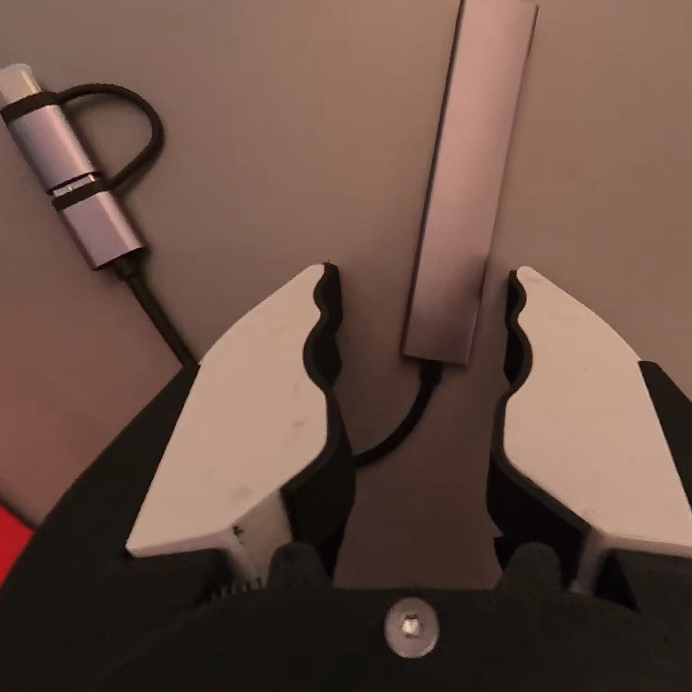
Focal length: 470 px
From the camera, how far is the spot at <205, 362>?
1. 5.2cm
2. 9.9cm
2. 9.9cm

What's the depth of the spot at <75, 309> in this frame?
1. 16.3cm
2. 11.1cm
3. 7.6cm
1. 16.3cm

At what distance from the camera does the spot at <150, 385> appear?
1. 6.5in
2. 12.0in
1. 6.5in

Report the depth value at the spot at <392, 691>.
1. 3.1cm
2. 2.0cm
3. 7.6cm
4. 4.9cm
4. 4.9cm

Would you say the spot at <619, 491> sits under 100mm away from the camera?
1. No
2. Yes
2. Yes

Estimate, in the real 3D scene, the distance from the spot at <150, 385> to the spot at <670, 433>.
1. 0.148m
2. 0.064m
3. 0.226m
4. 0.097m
1. 0.148m

